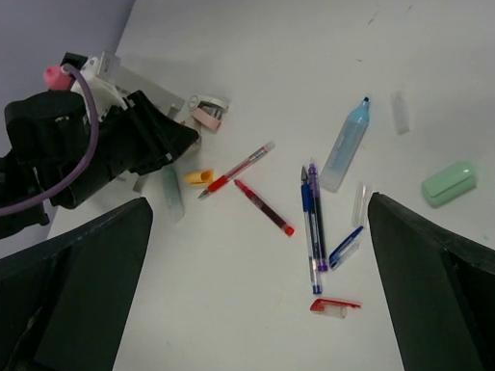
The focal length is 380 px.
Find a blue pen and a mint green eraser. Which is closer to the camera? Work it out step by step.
Blue pen: pixel (349, 245), depth ≈ 36.4 cm
Mint green eraser: pixel (451, 182), depth ≈ 31.3 cm
Comparison: 31.3 < 36.4
Closer: mint green eraser
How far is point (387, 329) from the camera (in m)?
0.321
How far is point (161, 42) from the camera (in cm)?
74.2
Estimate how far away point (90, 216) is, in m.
0.699
